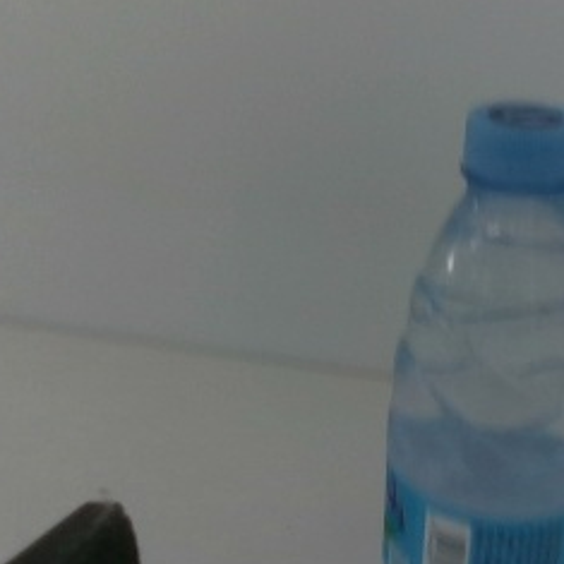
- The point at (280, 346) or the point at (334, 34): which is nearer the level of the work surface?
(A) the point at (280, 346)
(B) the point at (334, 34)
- A
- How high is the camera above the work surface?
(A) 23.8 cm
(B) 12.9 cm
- A
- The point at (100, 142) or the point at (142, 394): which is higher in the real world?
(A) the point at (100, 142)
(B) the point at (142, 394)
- A
